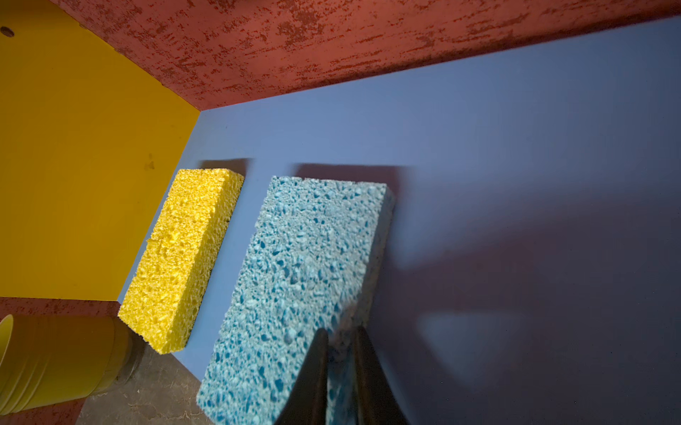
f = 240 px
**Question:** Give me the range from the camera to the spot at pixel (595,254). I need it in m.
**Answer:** About 0.080m

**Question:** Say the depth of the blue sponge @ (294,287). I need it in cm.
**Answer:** About 10.9cm

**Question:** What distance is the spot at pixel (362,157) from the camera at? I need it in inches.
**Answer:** About 5.5in

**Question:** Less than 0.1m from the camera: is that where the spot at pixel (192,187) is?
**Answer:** No

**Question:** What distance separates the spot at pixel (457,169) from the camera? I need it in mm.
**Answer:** About 111mm

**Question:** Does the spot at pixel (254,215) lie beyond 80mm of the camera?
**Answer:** Yes

